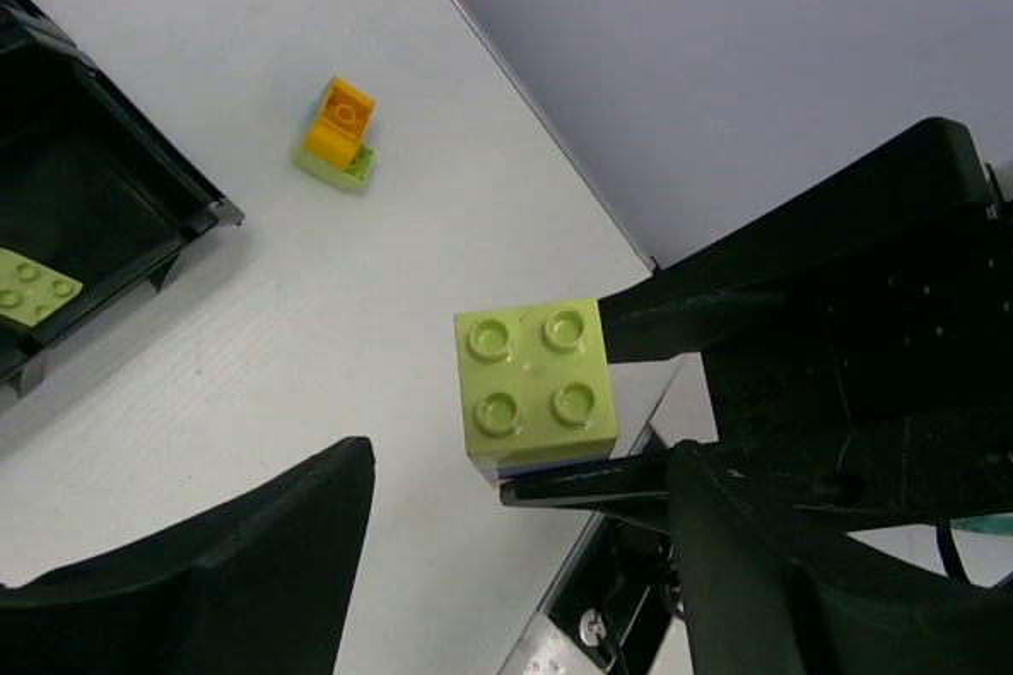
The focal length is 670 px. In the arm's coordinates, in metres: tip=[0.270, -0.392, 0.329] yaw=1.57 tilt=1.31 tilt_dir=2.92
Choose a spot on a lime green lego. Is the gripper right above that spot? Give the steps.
Lime green lego: pixel (533, 361)
Spot straight below the gripper: (515, 451)
Offset right in the picture ≈ -0.006 m, ignoring height (the point only appears right of the landing spot because of the viewpoint)
Offset up in the picture ≈ 0.016 m
Picture right, in the arm's axes = (cos(yaw), sin(yaw)) = (cos(1.57), sin(1.57)) = (0.001, 1.000)
Picture up, in the arm's axes = (-sin(yaw), cos(yaw)) = (-1.000, 0.001)
Move = offset right · picture right + offset up · picture up = -0.006 · (0.001, 1.000) + 0.016 · (-1.000, 0.001) = (-0.016, -0.006) m
Goal = tip + move = (0.270, -0.392) + (-0.016, -0.006) = (0.254, -0.398) m
Distance to move = √((-0.016)² + (-0.006)²) = 0.017 m
Lined up (within 0.02 m)? 0.017 < 0.02, so yes
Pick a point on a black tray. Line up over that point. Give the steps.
Black tray: pixel (105, 204)
Spot straight below the gripper: (515, 451)
Offset right in the picture ≈ -0.079 m
Offset up in the picture ≈ 0.186 m
Picture right, in the arm's axes = (cos(yaw), sin(yaw)) = (cos(1.57), sin(1.57)) = (0.001, 1.000)
Picture up, in the arm's axes = (-sin(yaw), cos(yaw)) = (-1.000, 0.001)
Move = offset right · picture right + offset up · picture up = -0.079 · (0.001, 1.000) + 0.186 · (-1.000, 0.001) = (-0.186, -0.079) m
Goal = tip + move = (0.270, -0.392) + (-0.186, -0.079) = (0.084, -0.471) m
Distance to move = √((-0.186)² + (-0.079)²) = 0.202 m
Lined up already (within 0.02 m)? 0.202 ≥ 0.02, so no
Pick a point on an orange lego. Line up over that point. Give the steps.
Orange lego: pixel (335, 135)
Spot straight below the gripper: (515, 451)
Offset right in the picture ≈ 0.033 m, ignoring height (the point only appears left of the landing spot because of the viewpoint)
Offset up in the picture ≈ 0.265 m
Picture right, in the arm's axes = (cos(yaw), sin(yaw)) = (cos(1.57), sin(1.57)) = (0.001, 1.000)
Picture up, in the arm's axes = (-sin(yaw), cos(yaw)) = (-1.000, 0.001)
Move = offset right · picture right + offset up · picture up = 0.033 · (0.001, 1.000) + 0.265 · (-1.000, 0.001) = (-0.265, 0.033) m
Goal = tip + move = (0.270, -0.392) + (-0.265, 0.033) = (0.005, -0.359) m
Distance to move = √((-0.265)² + 0.033²) = 0.267 m
Lined up already (within 0.02 m)? 0.267 ≥ 0.02, so no
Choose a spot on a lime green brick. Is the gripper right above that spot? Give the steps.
Lime green brick: pixel (354, 176)
Spot straight below the gripper: (515, 451)
Offset right in the picture ≈ 0.057 m, ignoring height (the point only appears left of the landing spot because of the viewpoint)
Offset up in the picture ≈ 0.256 m
Picture right, in the arm's axes = (cos(yaw), sin(yaw)) = (cos(1.57), sin(1.57)) = (0.001, 1.000)
Picture up, in the arm's axes = (-sin(yaw), cos(yaw)) = (-1.000, 0.001)
Move = offset right · picture right + offset up · picture up = 0.057 · (0.001, 1.000) + 0.256 · (-1.000, 0.001) = (-0.256, 0.057) m
Goal = tip + move = (0.270, -0.392) + (-0.256, 0.057) = (0.014, -0.335) m
Distance to move = √((-0.256)² + 0.057²) = 0.262 m
Lined up (within 0.02 m)? 0.262 ≥ 0.02, so no
